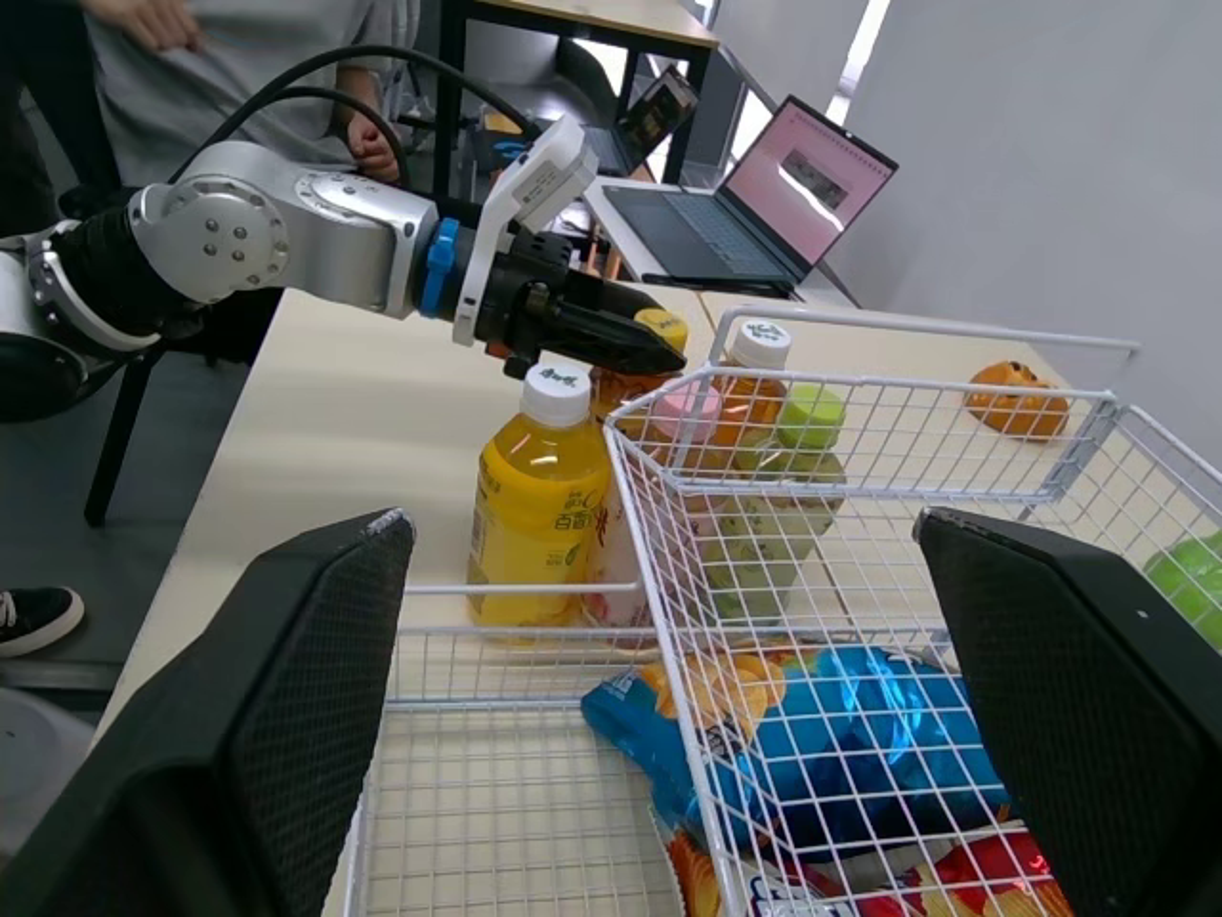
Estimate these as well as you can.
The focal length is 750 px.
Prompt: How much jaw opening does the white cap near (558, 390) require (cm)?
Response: 2.7 cm

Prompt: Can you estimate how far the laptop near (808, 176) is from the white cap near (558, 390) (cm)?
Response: 85.4 cm

